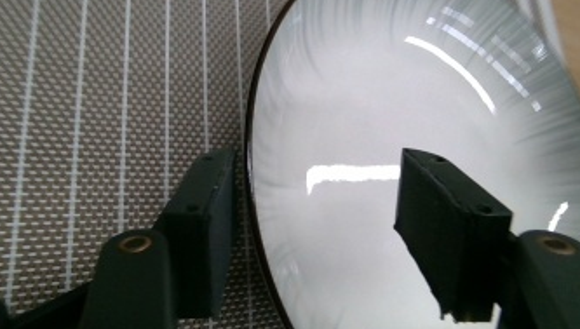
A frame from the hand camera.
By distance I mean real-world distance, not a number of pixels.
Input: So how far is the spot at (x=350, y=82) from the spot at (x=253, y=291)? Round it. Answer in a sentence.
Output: Measured point to point, the spot at (x=350, y=82) and the spot at (x=253, y=291) are 8cm apart.
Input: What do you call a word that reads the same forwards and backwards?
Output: It is called a palindrome.
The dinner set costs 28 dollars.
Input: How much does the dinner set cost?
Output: The dinner set costs 28 dollars.
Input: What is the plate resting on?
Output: A striped woven mat
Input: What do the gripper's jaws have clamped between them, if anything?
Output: Nothing, the jaws are open
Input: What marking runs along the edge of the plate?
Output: A thin dark rim
